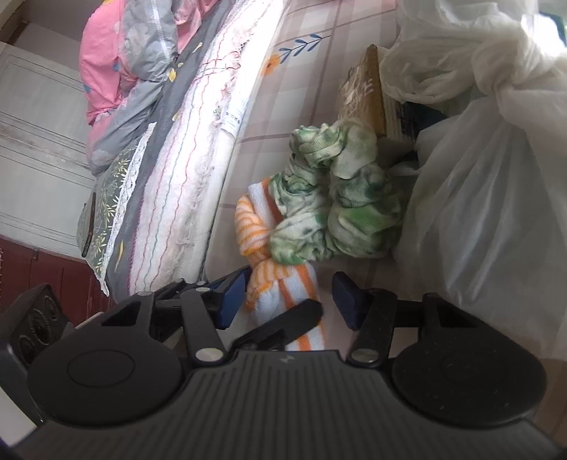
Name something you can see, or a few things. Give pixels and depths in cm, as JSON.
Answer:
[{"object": "striped cloth", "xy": [284, 283], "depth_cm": 14.5}, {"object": "green cloth", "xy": [337, 212], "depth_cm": 12.5}]

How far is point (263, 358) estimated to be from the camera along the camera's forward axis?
5.5 centimetres

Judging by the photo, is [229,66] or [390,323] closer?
[390,323]

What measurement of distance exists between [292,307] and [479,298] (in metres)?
0.10

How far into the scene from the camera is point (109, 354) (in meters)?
0.05

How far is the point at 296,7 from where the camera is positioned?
0.29m

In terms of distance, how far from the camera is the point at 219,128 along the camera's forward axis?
0.27 m

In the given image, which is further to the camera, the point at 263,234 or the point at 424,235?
the point at 263,234

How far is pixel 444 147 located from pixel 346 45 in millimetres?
202

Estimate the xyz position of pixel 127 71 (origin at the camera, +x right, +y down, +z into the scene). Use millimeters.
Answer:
(-526, -478, 659)

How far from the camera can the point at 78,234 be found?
0.60 metres

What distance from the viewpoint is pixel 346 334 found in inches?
5.95

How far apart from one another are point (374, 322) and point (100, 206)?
1.771ft

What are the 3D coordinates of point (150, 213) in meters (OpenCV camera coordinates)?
(-0.142, -0.003, 0.249)

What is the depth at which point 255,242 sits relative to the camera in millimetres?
157

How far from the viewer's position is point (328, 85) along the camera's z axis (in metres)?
0.22

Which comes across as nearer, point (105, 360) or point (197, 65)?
point (105, 360)

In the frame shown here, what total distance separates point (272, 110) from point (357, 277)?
18.7 cm
